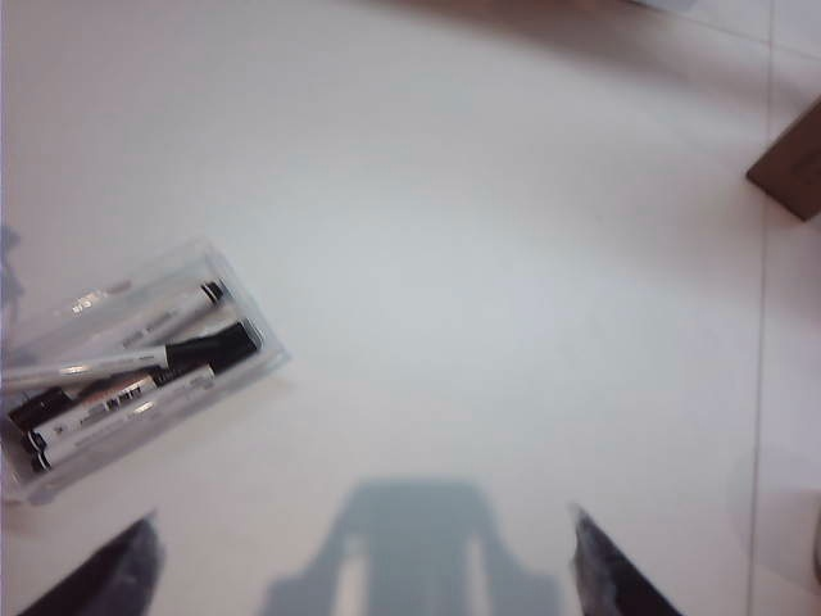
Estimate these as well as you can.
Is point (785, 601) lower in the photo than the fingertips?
yes

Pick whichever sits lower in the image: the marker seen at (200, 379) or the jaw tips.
the jaw tips

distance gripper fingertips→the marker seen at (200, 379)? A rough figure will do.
31 cm

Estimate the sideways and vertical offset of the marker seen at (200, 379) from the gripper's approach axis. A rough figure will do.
left 14 cm; down 16 cm

